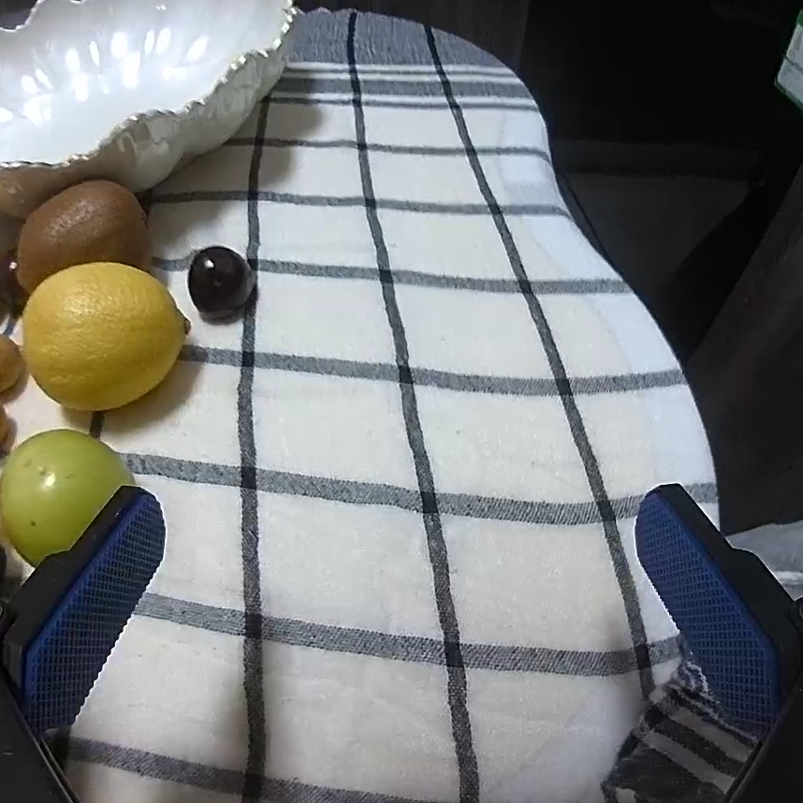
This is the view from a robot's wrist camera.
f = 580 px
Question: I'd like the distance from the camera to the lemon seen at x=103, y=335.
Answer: 174 millimeters

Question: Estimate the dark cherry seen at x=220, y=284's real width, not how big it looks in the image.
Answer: 28 millimeters

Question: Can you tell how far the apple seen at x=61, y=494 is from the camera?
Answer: 136 millimeters

